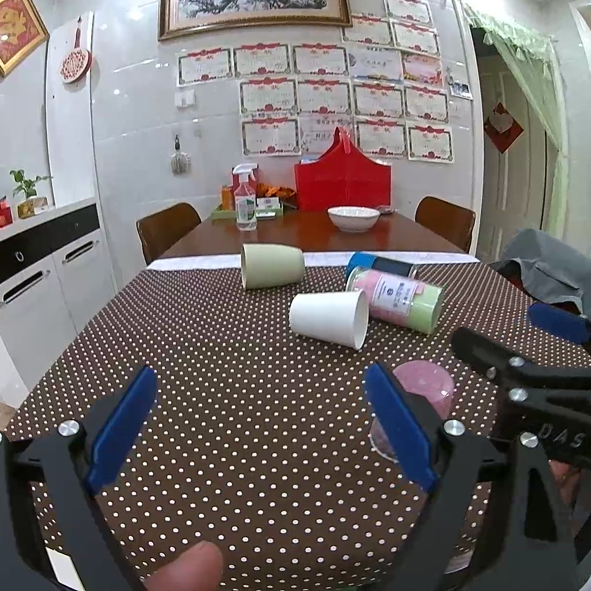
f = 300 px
<question>Stretching a string straight from the camera to each, which of the white paper cup at pixel (333,317) or the pale green cup at pixel (266,265) needs more string?</question>
<answer>the pale green cup</answer>
<question>Going left to right through the image, is the pink cup at pixel (424,378) the first of the white paper cup at pixel (333,317) and the pink cup at pixel (424,378) you would count?</question>
<answer>no</answer>
<question>An arrow in the image starts at the pink cup at pixel (424,378) and ends at the white paper cup at pixel (333,317). Ignoring vertical movement, which way does it point, right or left?</question>
<answer>left</answer>
<question>Moving straight from the camera at a steady speed, which of the white paper cup at pixel (333,317) or the pale green cup at pixel (266,265) would be reached sooner?</question>
<answer>the white paper cup</answer>
